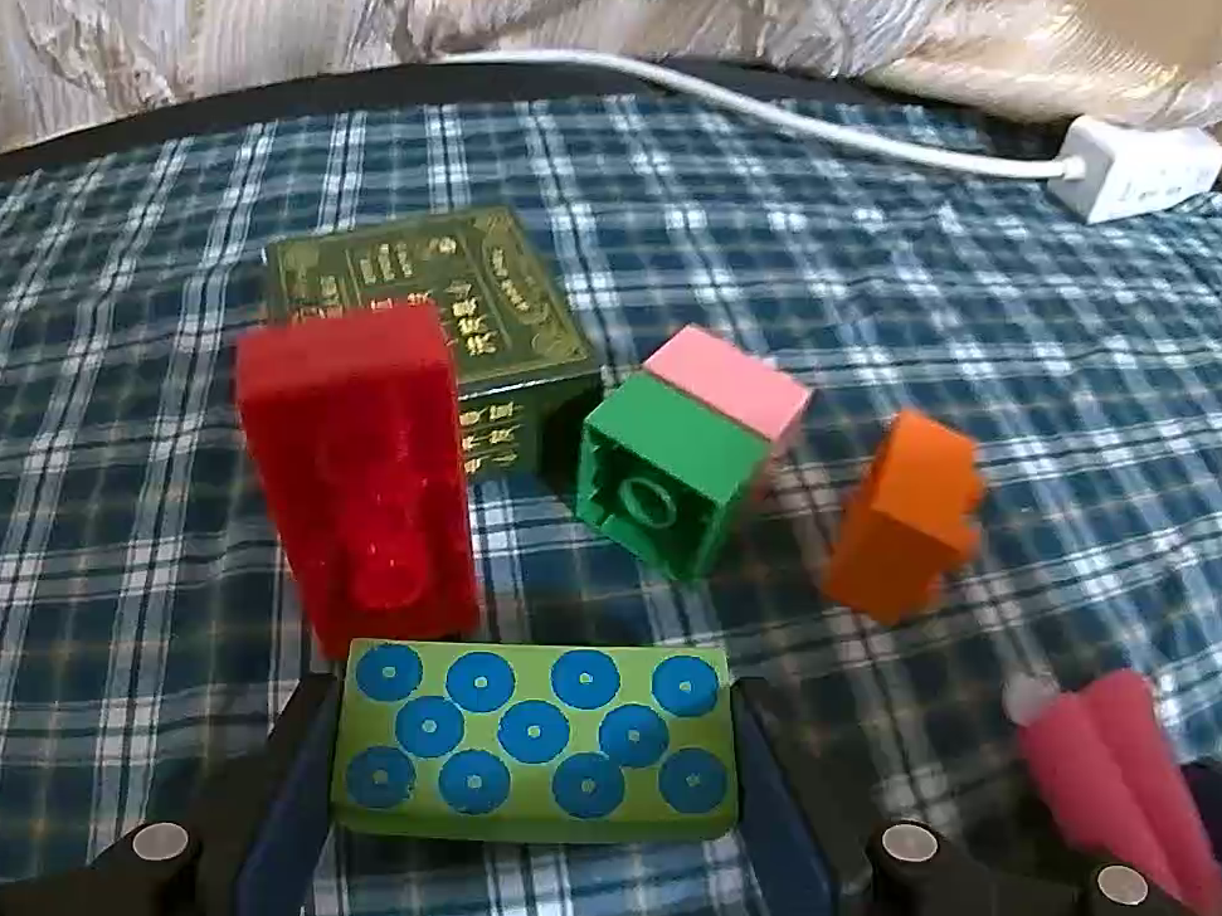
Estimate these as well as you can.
Toward which side of the frame must the red long plastic brick at (350, 403) be moved to get to the orange brick at (909, 527)? Say left or right. Answer in JSON. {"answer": "right"}
The dark green box at (525, 364) is the goal; which way does the red long plastic brick at (350, 403) move relative to the camera: farther or closer? Answer in JSON. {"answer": "farther"}
Does the width of the green square brick at (665, 471) fall short of 0.05 metres? Answer in JSON. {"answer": true}
